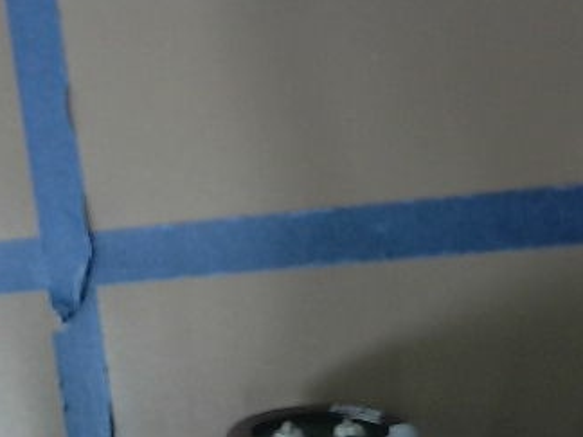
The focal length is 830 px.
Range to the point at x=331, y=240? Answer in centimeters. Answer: 14.4 cm
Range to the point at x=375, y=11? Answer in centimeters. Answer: 14.0 cm
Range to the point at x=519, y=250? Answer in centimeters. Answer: 13.8 cm
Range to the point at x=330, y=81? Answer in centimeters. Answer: 14.2 cm
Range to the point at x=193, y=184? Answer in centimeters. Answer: 14.8 cm
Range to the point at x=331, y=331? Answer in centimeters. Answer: 14.5 cm
